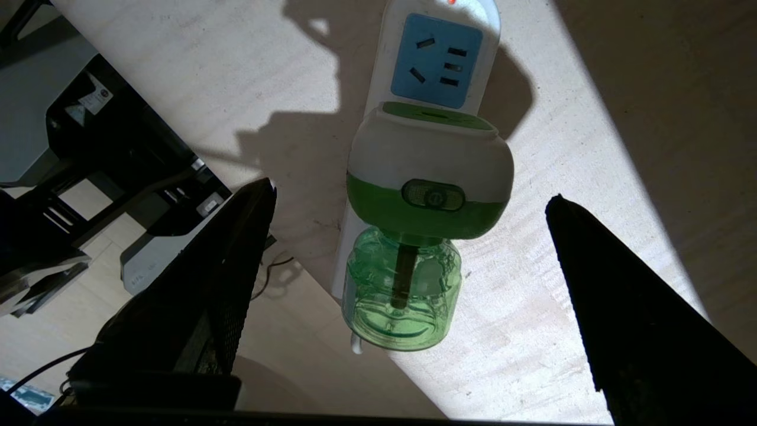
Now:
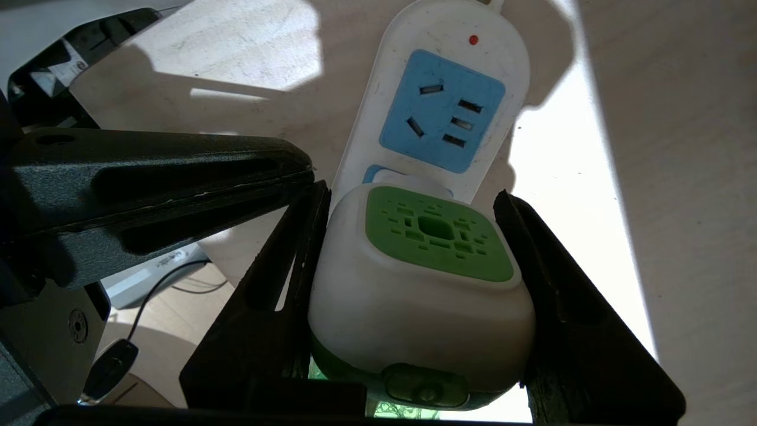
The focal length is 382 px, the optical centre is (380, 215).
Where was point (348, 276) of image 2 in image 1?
moved
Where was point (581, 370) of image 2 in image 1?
on the gripper
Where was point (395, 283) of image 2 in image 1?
moved
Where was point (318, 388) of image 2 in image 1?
on the gripper
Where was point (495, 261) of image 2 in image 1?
on the gripper
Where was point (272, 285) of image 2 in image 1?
on the gripper
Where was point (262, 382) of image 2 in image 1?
on the gripper
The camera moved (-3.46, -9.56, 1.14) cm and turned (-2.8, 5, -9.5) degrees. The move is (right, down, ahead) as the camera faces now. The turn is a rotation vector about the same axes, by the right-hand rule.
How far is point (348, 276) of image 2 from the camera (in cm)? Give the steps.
In image 1: it moved, so can't triangulate
Depth by eye ≈ 7.5 cm
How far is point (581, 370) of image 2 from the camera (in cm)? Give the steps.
In image 1: it moves with the camera, so can't triangulate
Depth by eye ≈ 6.5 cm
